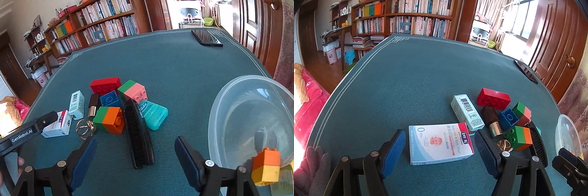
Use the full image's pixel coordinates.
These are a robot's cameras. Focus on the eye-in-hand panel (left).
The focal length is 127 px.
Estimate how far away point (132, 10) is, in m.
0.851
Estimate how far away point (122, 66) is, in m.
0.332
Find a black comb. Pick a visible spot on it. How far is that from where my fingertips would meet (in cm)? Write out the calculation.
Where the fingertips would meet: at (136, 139), depth ~ 12.9 cm
Black comb: at (139, 136), depth ~ 15.7 cm
Forward = object depth - fingertip depth = 15.7 - 12.9 = 2.8 cm
Right of the fingertips ~ 0.3 cm
Down from the fingertips ~ 0.4 cm
Total distance = sqrt(forward**2 + right**2 + down**2) = sqrt(2.8**2 + 0.3**2 + 0.4**2) = 2.8 cm
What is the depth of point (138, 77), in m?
0.276
